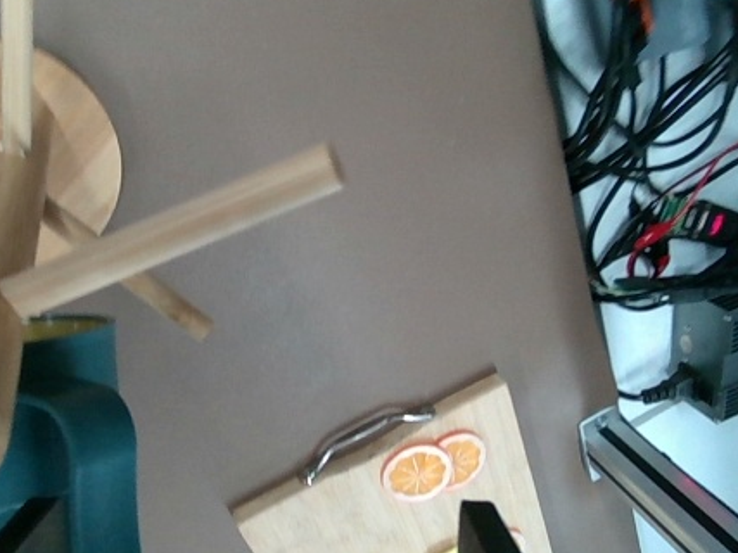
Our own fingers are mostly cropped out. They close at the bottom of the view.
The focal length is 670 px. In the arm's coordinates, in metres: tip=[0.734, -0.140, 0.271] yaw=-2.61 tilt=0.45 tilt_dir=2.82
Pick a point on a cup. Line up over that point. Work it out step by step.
Cup: pixel (73, 443)
Going straight down, the gripper lands at: (143, 215)
Gap right in the image: about -0.039 m
Gap up in the image: about 0.029 m, ignoring height (the point only appears below the landing spot because of the viewpoint)
Image right, in the arm's axes = (cos(yaw), sin(yaw)) = (cos(-2.61), sin(-2.61)) = (-0.862, -0.507)
Image up, in the arm's axes = (-sin(yaw), cos(yaw)) = (0.507, -0.862)
Move = gap right * image right + gap up * image up = -0.039 * (-0.862, -0.507) + 0.029 * (0.507, -0.862) = (0.048, -0.005) m
Goal = tip + move = (0.734, -0.140) + (0.048, -0.005) = (0.782, -0.145) m
Distance to move = sqrt(0.048^2 + (-0.005)^2) = 0.048 m
Lined up before the move (within 0.02 m)? 0.048 >= 0.02, so no
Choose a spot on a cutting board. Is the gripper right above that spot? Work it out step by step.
Cutting board: pixel (329, 536)
Going straight down, the gripper lands at: (143, 215)
Gap right in the image: about 0.113 m
Gap up in the image: about -0.283 m
Image right, in the arm's axes = (cos(yaw), sin(yaw)) = (cos(-2.61), sin(-2.61)) = (-0.862, -0.507)
Image up, in the arm's axes = (-sin(yaw), cos(yaw)) = (0.507, -0.862)
Move = gap right * image right + gap up * image up = 0.113 * (-0.862, -0.507) + (-0.283) * (0.507, -0.862) = (-0.241, 0.187) m
Goal = tip + move = (0.734, -0.140) + (-0.241, 0.187) = (0.493, 0.047) m
Distance to move = sqrt((-0.241)^2 + 0.187^2) = 0.305 m
Lined up (within 0.02 m)? 0.305 >= 0.02, so no
